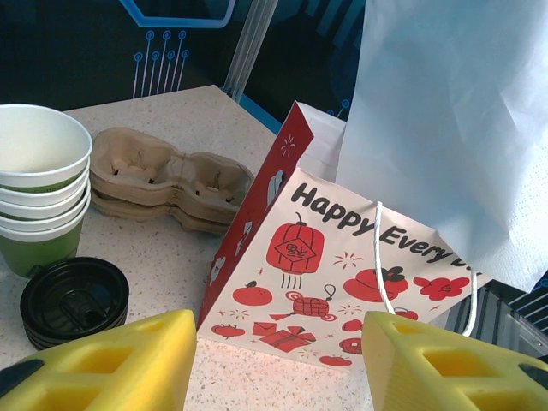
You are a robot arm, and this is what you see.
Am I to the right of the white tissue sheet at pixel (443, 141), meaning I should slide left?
no
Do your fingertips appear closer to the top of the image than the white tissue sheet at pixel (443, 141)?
No.
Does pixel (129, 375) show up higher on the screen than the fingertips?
No.
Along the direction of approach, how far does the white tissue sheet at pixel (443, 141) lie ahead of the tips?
It's 6.4 inches.
